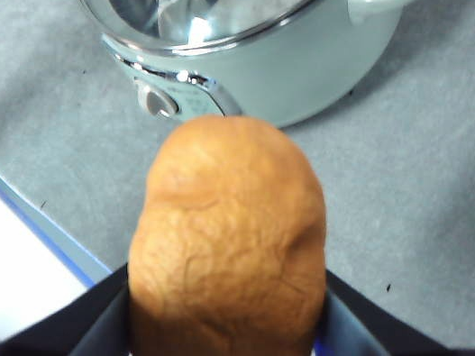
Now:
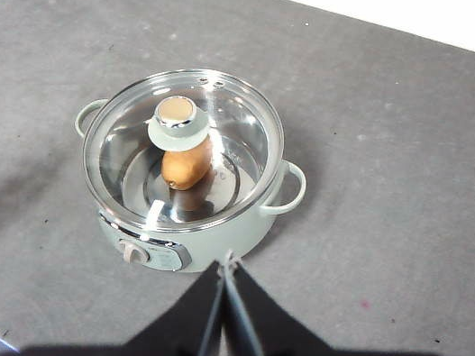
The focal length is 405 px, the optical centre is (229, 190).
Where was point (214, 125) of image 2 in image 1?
out of view
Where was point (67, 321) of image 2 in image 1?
[104, 193]
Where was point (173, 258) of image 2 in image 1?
[207, 104]
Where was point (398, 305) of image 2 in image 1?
out of view
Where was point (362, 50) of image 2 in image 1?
out of view
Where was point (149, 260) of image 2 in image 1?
[178, 110]
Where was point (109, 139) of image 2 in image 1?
out of view
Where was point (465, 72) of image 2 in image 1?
out of view
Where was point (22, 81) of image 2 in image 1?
out of view
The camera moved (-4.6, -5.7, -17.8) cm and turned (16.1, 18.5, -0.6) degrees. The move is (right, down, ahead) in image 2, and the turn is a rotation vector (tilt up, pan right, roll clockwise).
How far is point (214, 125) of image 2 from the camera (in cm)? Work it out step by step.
Same point in image 1: out of view, so can't triangulate
Depth by eye ~ 56.0 cm
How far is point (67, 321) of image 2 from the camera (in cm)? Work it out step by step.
Same point in image 1: (104, 193)
Lens distortion: small
Corrected for the turn = (104, 193) rotated by (-16.1, -18.5, 0.6) degrees = (-74, 320)
Disparity in x = -74 - 67 = -141 px
Pixels from centre = -74 - 229 = -303 px
Depth = (focal length * move right - pixels from centre * move ahead) / disparity = (405 * (-4.6) - (-303) * (-17.8)) / (-141) = (-1863 - 5393.4) / (-141) = -7256.4 / (-141) = 51.5 cm
